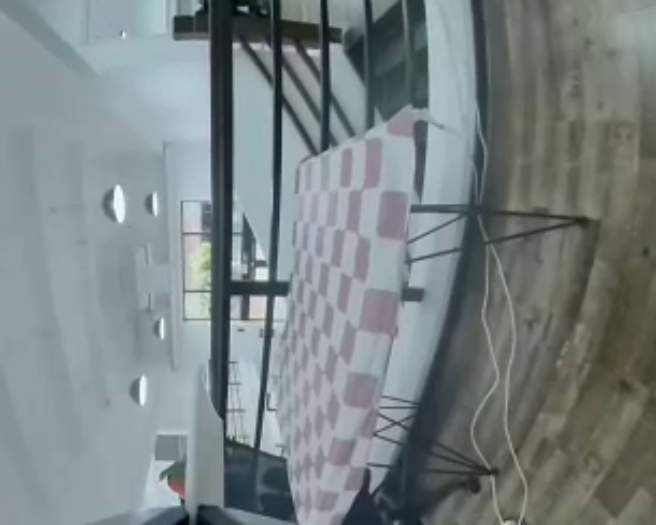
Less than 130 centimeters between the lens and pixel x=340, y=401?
yes

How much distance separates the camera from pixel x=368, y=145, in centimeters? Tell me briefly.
The depth of pixel x=368, y=145 is 70.2 centimeters.

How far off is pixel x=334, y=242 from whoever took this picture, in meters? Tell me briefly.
Looking through the camera, pixel x=334, y=242 is about 0.879 meters away.

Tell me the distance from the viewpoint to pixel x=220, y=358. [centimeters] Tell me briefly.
In camera coordinates, pixel x=220, y=358 has a depth of 132.0 centimeters.

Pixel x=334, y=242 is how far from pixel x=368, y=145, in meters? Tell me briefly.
A straight line from pixel x=368, y=145 to pixel x=334, y=242 would be 0.264 meters long.

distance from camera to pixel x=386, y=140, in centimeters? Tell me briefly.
Pixel x=386, y=140 lies at roughly 65.0 centimeters from the camera.

